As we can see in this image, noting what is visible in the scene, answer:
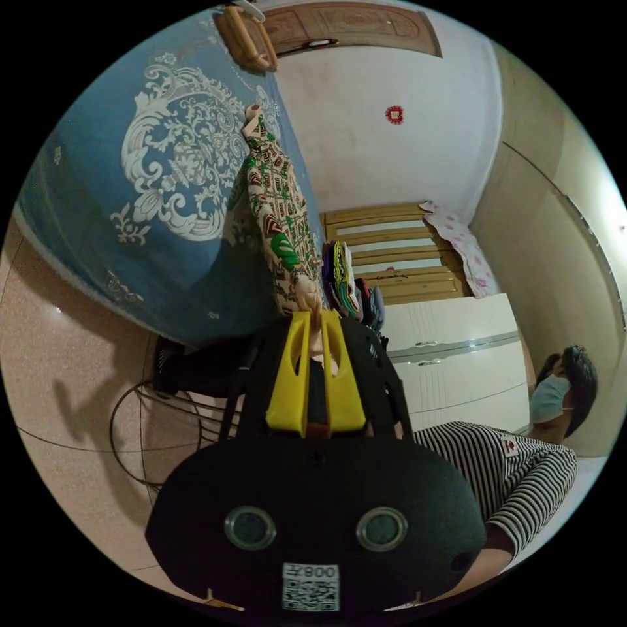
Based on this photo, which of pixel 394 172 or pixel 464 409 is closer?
pixel 464 409

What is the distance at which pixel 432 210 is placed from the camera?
2231mm

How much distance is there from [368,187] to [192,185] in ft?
9.530

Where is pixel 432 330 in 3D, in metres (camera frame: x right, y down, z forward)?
(1.211, 0.122, 1.683)

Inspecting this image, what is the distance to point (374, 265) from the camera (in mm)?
2235

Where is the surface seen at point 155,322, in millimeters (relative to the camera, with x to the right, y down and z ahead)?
(-364, 9, 322)

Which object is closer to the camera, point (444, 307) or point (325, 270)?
point (325, 270)

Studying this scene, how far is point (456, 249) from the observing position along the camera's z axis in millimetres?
1824

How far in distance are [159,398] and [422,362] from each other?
1991 mm

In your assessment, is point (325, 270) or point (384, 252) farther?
point (384, 252)

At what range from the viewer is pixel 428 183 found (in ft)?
6.614

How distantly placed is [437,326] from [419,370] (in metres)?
0.504

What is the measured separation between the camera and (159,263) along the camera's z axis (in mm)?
190

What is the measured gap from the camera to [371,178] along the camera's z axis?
211.5cm

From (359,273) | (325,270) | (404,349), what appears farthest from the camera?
(359,273)

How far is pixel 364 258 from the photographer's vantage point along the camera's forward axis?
7.588ft

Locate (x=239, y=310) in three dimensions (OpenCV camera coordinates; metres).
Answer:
(-0.150, -0.017, 0.342)

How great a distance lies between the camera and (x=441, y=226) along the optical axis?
207.5 cm

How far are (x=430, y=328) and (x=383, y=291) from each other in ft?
2.220

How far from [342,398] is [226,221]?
306mm

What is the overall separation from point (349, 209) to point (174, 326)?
10.105 feet

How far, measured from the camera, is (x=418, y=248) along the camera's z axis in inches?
84.62

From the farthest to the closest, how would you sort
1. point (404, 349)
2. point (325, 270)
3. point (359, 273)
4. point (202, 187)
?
point (359, 273)
point (404, 349)
point (325, 270)
point (202, 187)
